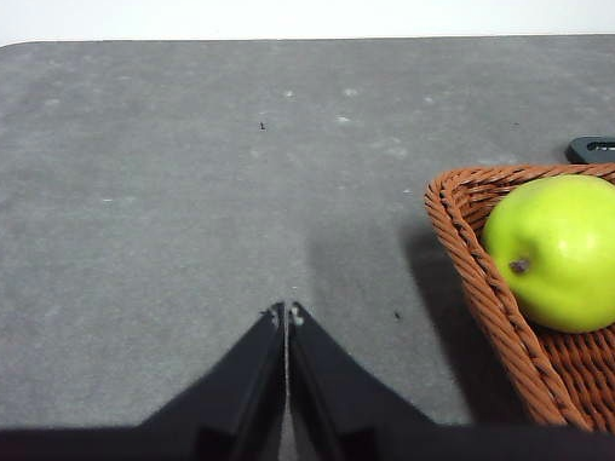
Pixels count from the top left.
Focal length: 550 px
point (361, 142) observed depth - 0.480m
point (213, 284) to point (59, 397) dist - 0.100m
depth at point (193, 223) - 0.371m
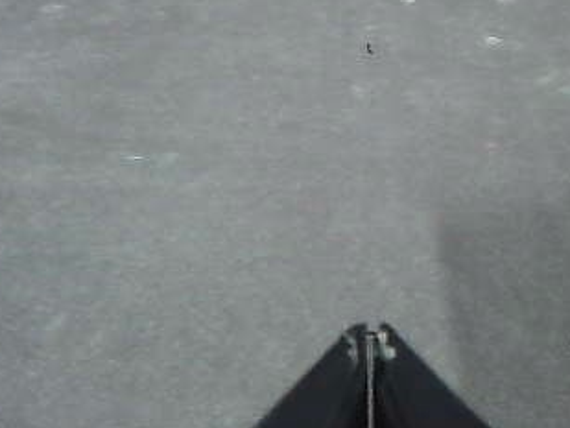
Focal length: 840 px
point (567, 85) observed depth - 0.450m
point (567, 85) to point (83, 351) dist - 0.293m
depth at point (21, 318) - 0.320m
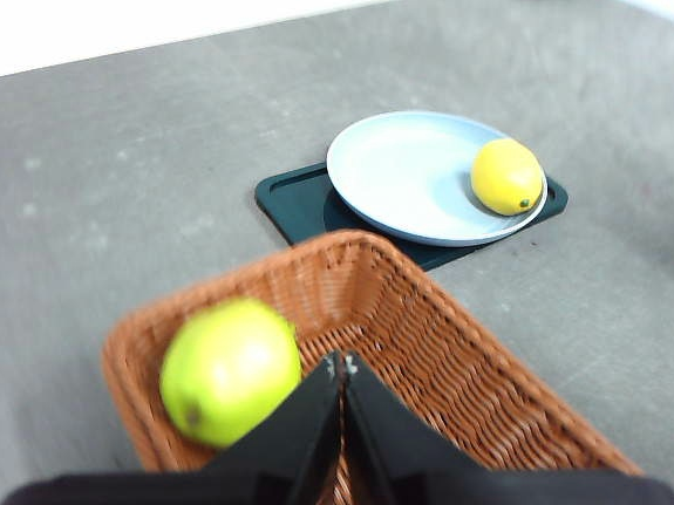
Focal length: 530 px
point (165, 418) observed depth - 0.282m
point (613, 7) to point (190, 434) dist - 0.981m
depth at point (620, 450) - 0.334m
